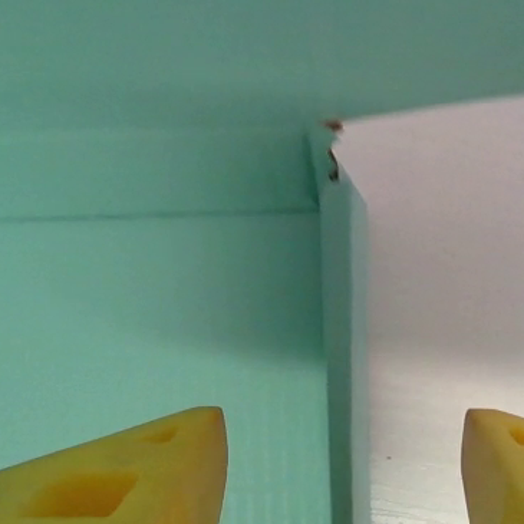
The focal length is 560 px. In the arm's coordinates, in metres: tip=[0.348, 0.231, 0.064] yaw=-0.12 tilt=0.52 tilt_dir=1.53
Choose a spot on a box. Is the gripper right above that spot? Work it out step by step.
Box: pixel (124, 218)
Going straight down, the gripper lands at: (359, 372)
Error right in the picture ≈ -0.060 m
Error up in the picture ≈ 0.039 m
Picture right, in the arm's axes = (cos(yaw), sin(yaw)) = (cos(-0.12), sin(-0.12)) = (0.993, -0.120)
Picture up, in the arm's axes = (-sin(yaw), cos(yaw)) = (0.120, 0.993)
Move = error right × picture right + error up × picture up = -0.060 × (0.993, -0.120) + 0.039 × (0.120, 0.993) = (-0.055, 0.046) m
Goal = tip + move = (0.348, 0.231) + (-0.055, 0.046) = (0.293, 0.277) m
Distance to move = √((-0.055)² + 0.046²) = 0.072 m
Lined up (within 0.02 m)? 0.072 ≥ 0.02, so no
